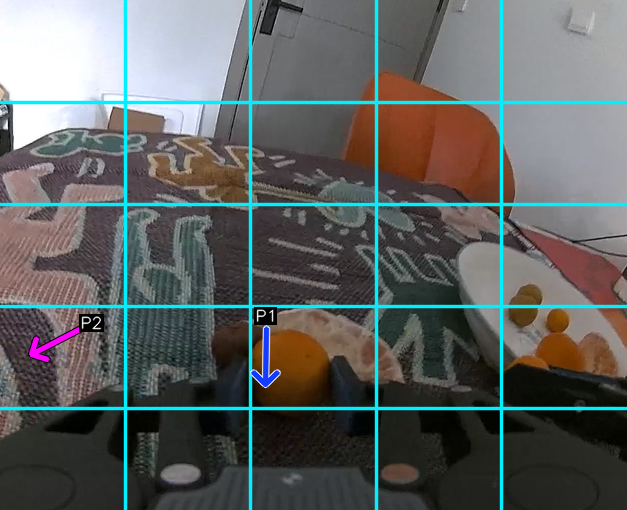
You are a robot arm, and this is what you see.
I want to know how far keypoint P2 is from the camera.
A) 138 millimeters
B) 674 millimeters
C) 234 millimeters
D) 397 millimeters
A)
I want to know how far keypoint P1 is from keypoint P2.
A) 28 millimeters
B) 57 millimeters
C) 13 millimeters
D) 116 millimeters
D)
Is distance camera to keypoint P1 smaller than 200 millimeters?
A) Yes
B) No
A)
